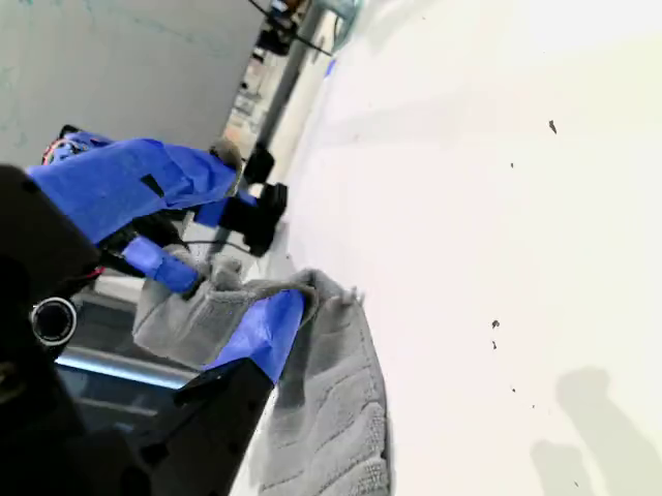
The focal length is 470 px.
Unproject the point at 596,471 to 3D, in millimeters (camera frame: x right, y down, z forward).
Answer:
(78, 67, 140)

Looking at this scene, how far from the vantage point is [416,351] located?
0.804 feet

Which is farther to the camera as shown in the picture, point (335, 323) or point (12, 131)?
point (12, 131)

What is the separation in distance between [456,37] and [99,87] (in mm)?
568

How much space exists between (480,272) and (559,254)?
4.3 cm

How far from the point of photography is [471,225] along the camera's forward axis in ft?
0.794

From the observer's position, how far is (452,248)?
0.249m

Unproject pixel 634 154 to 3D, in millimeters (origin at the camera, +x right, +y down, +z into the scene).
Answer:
(108, -34, 169)

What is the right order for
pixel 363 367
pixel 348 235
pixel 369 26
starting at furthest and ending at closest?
1. pixel 369 26
2. pixel 348 235
3. pixel 363 367

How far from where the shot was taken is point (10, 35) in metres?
0.633

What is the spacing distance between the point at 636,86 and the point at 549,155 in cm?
4.2

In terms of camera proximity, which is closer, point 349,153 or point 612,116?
point 612,116

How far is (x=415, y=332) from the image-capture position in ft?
0.826

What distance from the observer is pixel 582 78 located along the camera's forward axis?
20.8cm

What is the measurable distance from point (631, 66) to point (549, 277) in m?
0.089

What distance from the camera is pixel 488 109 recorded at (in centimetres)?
26.8

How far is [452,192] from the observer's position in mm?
270
